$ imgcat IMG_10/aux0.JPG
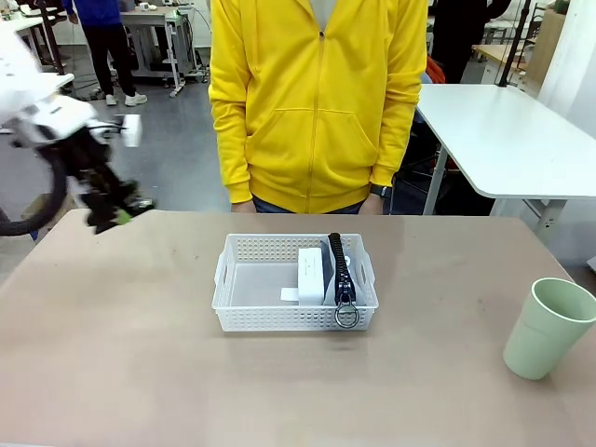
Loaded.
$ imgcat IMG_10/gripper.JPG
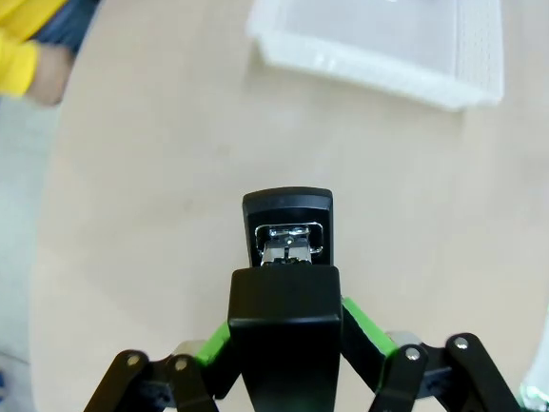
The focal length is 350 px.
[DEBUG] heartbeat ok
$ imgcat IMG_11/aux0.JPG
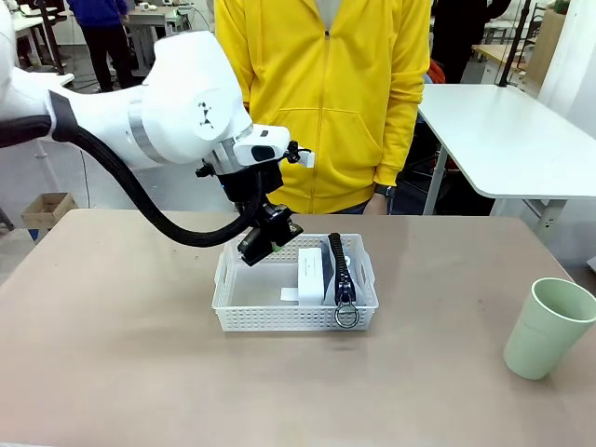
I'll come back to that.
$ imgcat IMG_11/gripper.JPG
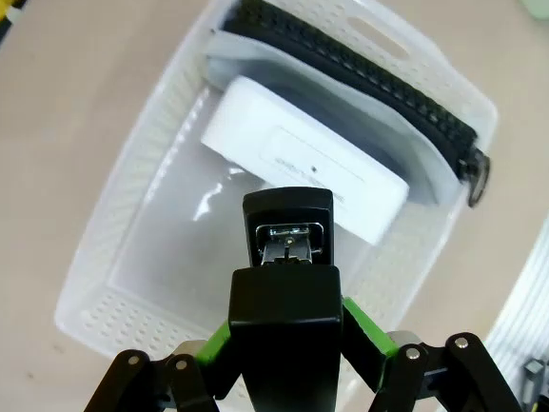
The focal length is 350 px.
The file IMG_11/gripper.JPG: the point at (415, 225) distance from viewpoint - 0.252m.
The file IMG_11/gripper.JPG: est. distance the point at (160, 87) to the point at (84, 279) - 0.135m.
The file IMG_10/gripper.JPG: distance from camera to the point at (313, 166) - 0.315m.
